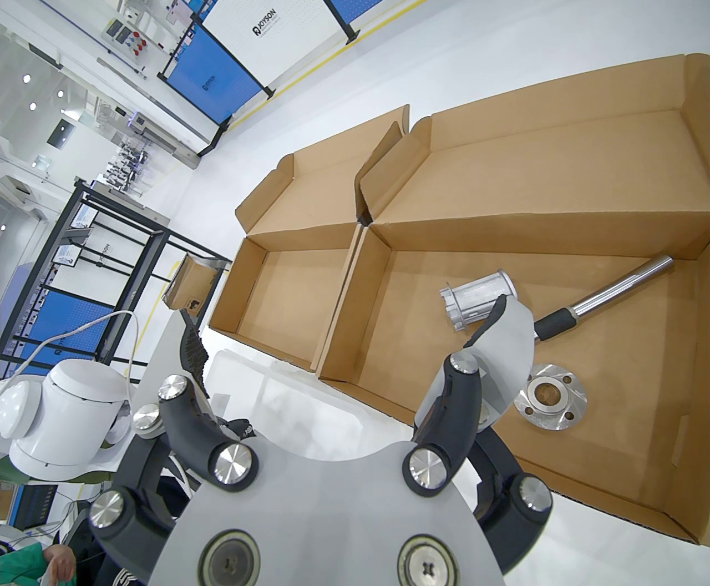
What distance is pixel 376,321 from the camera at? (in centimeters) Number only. 37.2
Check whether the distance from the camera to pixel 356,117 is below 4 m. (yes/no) Yes.
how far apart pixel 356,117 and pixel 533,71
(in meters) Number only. 1.098
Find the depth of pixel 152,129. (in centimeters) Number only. 346.2
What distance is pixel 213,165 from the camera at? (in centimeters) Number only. 358.9
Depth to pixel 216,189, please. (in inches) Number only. 122.9
